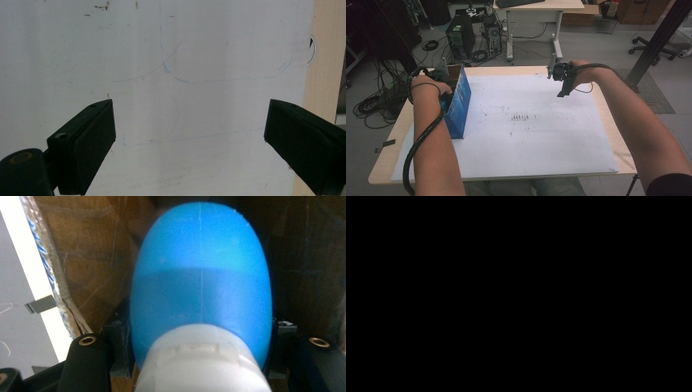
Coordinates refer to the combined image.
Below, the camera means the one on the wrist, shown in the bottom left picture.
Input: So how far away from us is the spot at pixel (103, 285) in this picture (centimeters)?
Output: Depth: 8.8 centimeters.
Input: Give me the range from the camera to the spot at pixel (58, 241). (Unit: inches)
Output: 2.4 inches or so.
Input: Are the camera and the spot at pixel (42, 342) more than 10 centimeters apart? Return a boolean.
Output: True
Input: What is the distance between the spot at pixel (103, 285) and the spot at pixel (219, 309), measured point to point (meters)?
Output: Somewhere around 0.058 meters.
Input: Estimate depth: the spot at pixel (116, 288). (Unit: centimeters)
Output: 8.5 centimeters, roughly.
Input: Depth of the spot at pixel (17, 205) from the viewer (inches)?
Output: Estimated at 9.1 inches.
